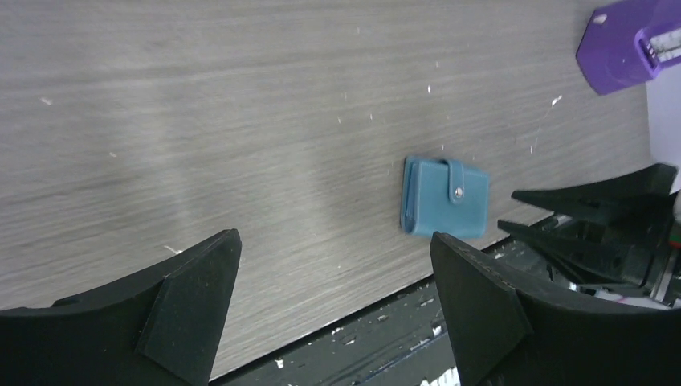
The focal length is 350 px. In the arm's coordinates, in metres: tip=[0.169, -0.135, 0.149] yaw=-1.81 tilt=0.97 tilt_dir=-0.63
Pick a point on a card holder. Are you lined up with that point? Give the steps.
Card holder: pixel (446, 189)
Spot straight below the gripper: (247, 216)
Error right in the picture ≈ 0.193 m
Error up in the picture ≈ 0.022 m
Picture right, in the arm's axes = (cos(yaw), sin(yaw)) = (cos(-1.81), sin(-1.81)) = (-0.237, -0.972)
Picture up, in the arm's axes = (-sin(yaw), cos(yaw)) = (0.972, -0.237)
Move = error right × picture right + error up × picture up = 0.193 × (-0.237, -0.972) + 0.022 × (0.972, -0.237) = (-0.024, -0.193) m
New position = tip + move = (0.169, -0.135) + (-0.024, -0.193) = (0.145, -0.328) m
Distance to move = √((-0.024)² + (-0.193)²) = 0.194 m
Lined up (within 0.02 m)? 0.194 ≥ 0.02, so no
